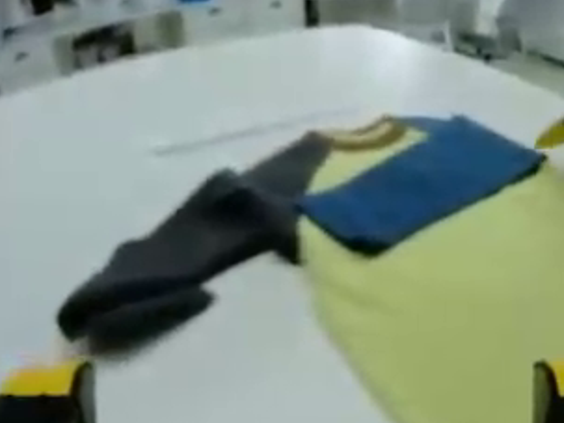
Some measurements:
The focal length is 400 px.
Distance of pixel column 97, row 202 from the lens?
Options: 0.828 m | 0.381 m | 0.175 m
Answer: 0.381 m
Camera-to-pixel column 347, row 394 range?
Options: 0.135 m | 0.059 m | 0.089 m | 0.205 m
Answer: 0.205 m
In terms of depth, which comes first from the camera: pixel column 268, row 146 or pixel column 181, row 116?
Options: pixel column 268, row 146 | pixel column 181, row 116
Answer: pixel column 268, row 146
So how far away from us is pixel column 388, row 2 in this picture?
Options: 2.529 m | 4.368 m
Answer: 2.529 m
At what distance from the camera does pixel column 533, row 204 appear?
Options: 0.128 m | 0.332 m | 0.079 m | 0.206 m
Answer: 0.332 m
